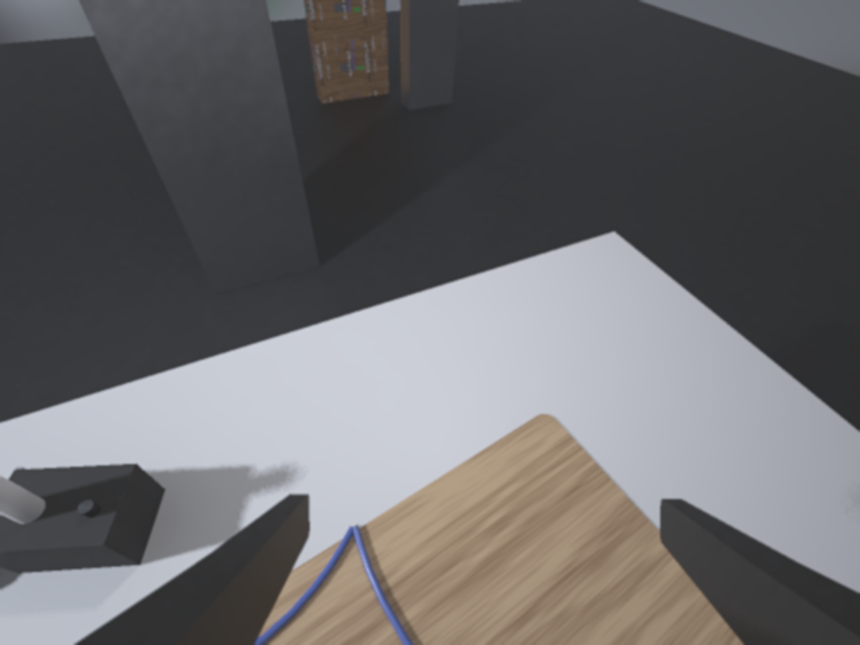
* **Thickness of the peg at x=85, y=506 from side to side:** 0.01 meters
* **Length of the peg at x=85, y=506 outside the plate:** 0.01 meters
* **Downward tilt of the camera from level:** 48°
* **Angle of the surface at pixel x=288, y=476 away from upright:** 90°
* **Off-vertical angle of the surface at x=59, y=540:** 88°
